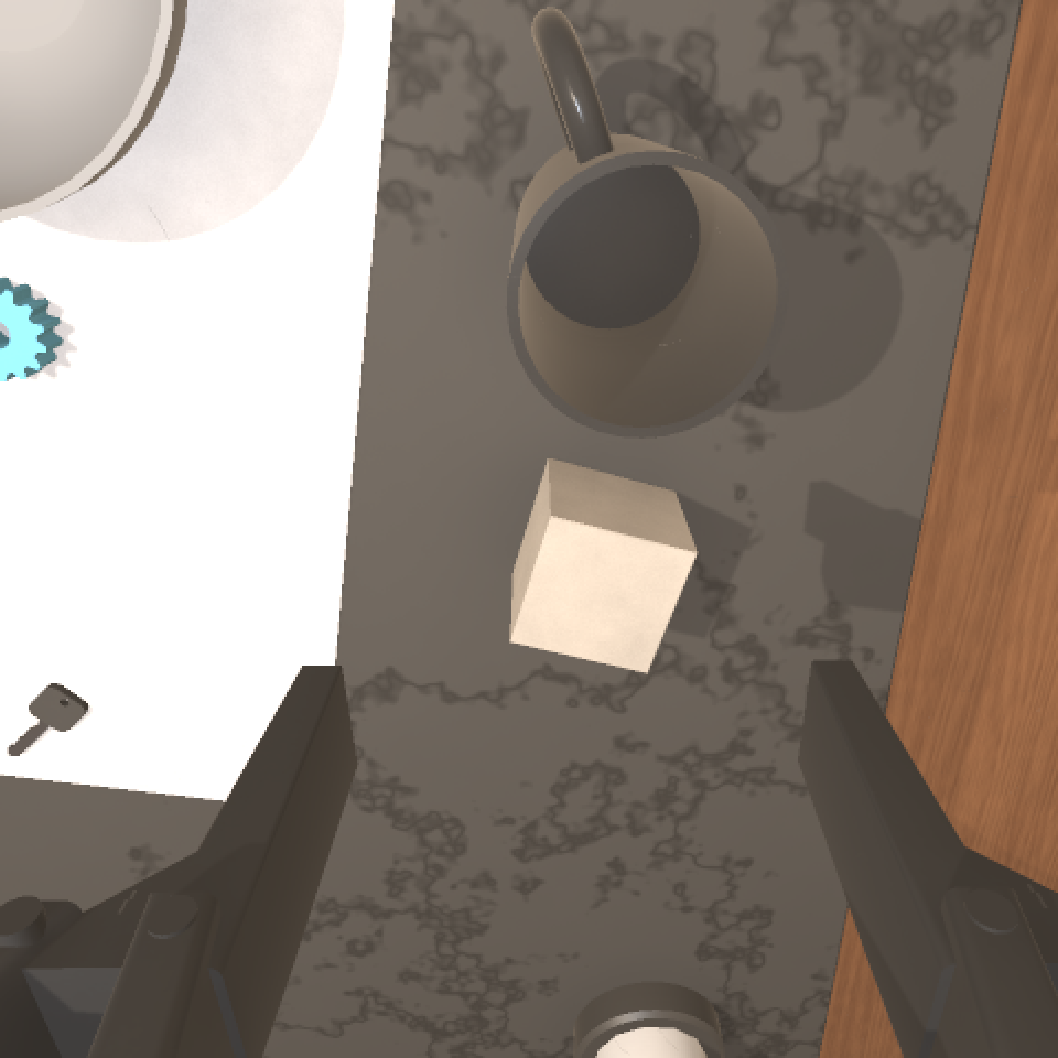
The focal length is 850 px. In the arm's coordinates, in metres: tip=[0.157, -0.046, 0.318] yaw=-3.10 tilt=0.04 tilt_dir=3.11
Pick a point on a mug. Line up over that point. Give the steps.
Mug: at (638, 270)
Going straight down, the gripper lands at: (549, 335)
Gap right in the image ≈ 0.034 m
Gap up in the image ≈ 0.025 m
Image right, in the arm's axes = (cos(yaw), sin(yaw)) = (cos(-3.10), sin(-3.10)) = (-0.999, -0.042)
Image up, in the arm's axes = (-sin(yaw), cos(yaw)) = (0.042, -0.999)
Move = gap right × image right + gap up × image up = 0.034 × (-0.999, -0.042) + 0.025 × (0.042, -0.999) = (-0.033, -0.026) m
Target = tip + move = (0.157, -0.046) + (-0.033, -0.026) = (0.124, -0.072) m
Distance to move = √((-0.033)² + (-0.026)²) = 0.042 m
Lined up to begin with (within 0.02 m)? 0.042 ≥ 0.02, so no
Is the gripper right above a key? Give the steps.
Key: at (51, 713)
Going straight down, the gripper lands at: (549, 335)
Gap right in the image ≈ -0.237 m
Gap up in the image ≈ -0.171 m
Image right, in the arm's axes = (cos(yaw), sin(yaw)) = (cos(-3.10), sin(-3.10)) = (-0.999, -0.042)
Image up, in the arm's axes = (-sin(yaw), cos(yaw)) = (0.042, -0.999)
Move = gap right × image right + gap up × image up = -0.237 × (-0.999, -0.042) + (-0.171) × (0.042, -0.999) = (0.230, 0.181) m
Target = tip + move = (0.157, -0.046) + (0.230, 0.181) = (0.387, 0.135) m
Distance to move = √(0.230² + 0.181²) = 0.293 m
Lined up (within 0.02 m)? 0.293 ≥ 0.02, so no
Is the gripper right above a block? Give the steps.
Block: at (600, 567)
Going straight down, the gripper lands at: (549, 335)
Gap right in the image ≈ 0.016 m
Gap up in the image ≈ -0.073 m
Image right, in the arm's axes = (cos(yaw), sin(yaw)) = (cos(-3.10), sin(-3.10)) = (-0.999, -0.042)
Image up, in the arm's axes = (-sin(yaw), cos(yaw)) = (0.042, -0.999)
Move = gap right × image right + gap up × image up = 0.016 × (-0.999, -0.042) + (-0.073) × (0.042, -0.999) = (-0.019, 0.072) m
Target = tip + move = (0.157, -0.046) + (-0.019, 0.072) = (0.138, 0.026) m
Distance to move = √((-0.019)² + 0.072²) = 0.074 m
Lined up (within 0.02 m)? 0.074 ≥ 0.02, so no
